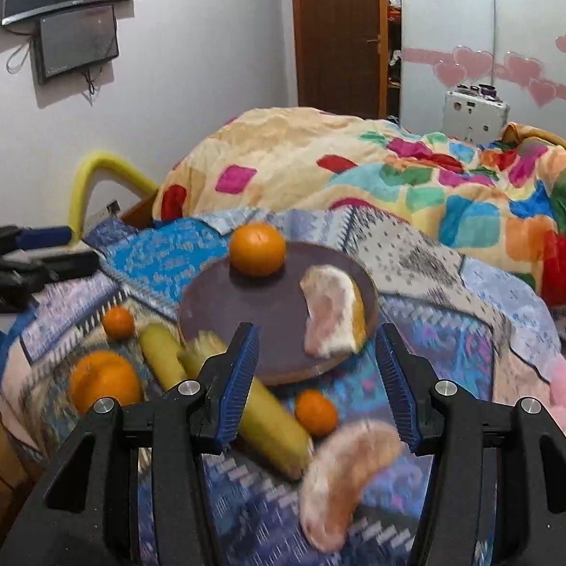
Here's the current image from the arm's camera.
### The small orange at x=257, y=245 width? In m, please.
0.061 m

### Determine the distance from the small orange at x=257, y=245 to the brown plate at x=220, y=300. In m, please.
0.070 m

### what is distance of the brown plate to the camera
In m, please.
0.304 m

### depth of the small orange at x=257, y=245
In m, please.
0.308 m

